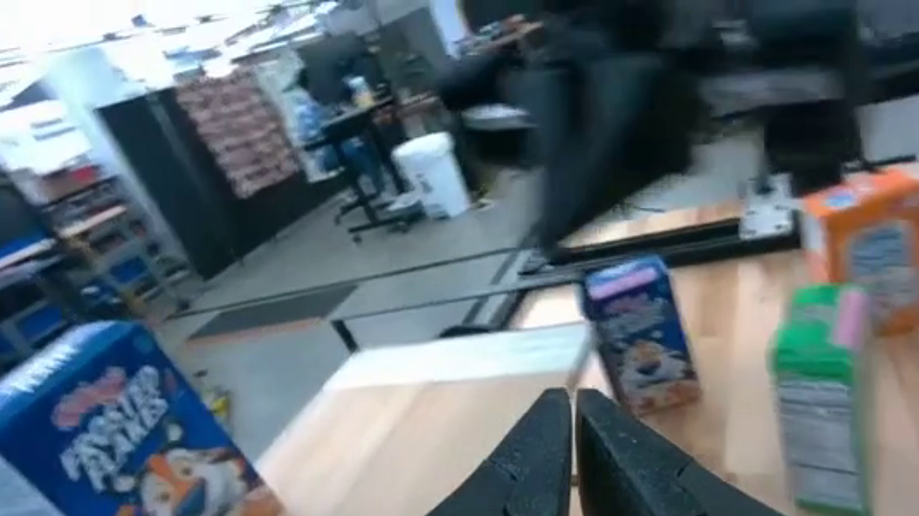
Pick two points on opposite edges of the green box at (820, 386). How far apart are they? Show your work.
Physical span ≈ 13.8 cm
Endpoints: (818, 286), (823, 511)
Apparent span = √((823 - 818)² + (511 - 286)²) = 225 px
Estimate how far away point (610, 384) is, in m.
0.463
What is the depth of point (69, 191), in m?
3.977
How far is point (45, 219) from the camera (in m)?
2.555
